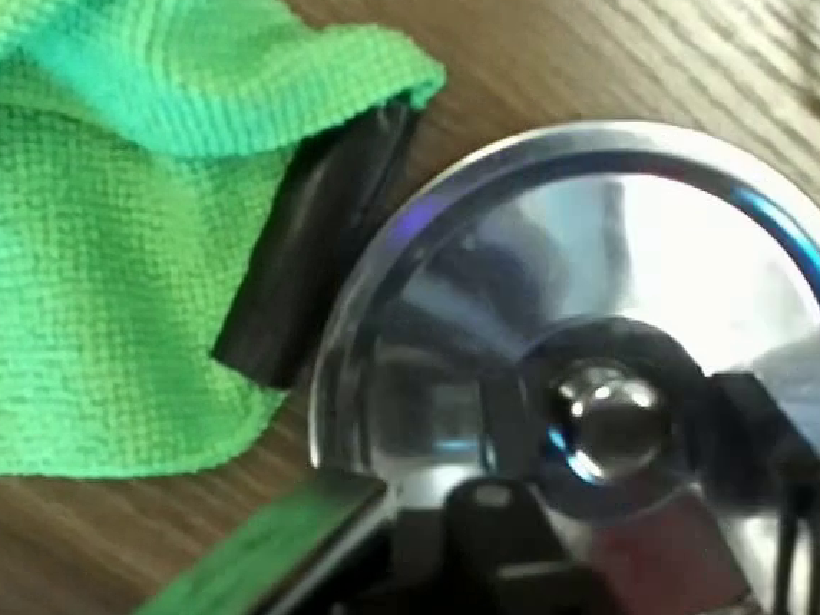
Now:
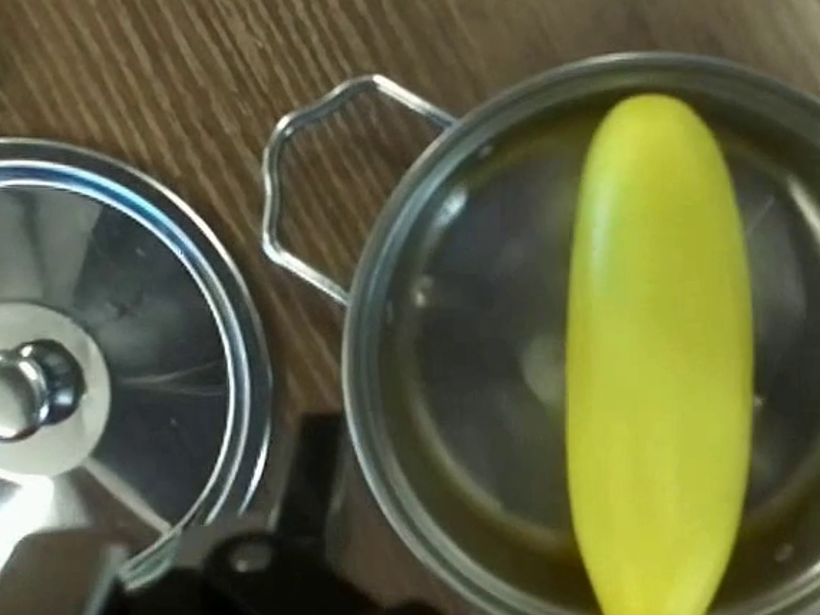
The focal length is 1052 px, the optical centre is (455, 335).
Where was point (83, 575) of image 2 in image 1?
on the gripper
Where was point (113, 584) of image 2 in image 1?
on the gripper
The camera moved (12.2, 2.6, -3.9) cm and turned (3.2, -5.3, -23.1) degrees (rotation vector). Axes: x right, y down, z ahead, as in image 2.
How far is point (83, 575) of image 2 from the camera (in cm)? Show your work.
In image 1: it moves with the camera, so can't triangulate
Estimated depth ≈ 10.8 cm
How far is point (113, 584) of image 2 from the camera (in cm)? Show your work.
In image 1: it moves with the camera, so can't triangulate
Estimated depth ≈ 10.9 cm
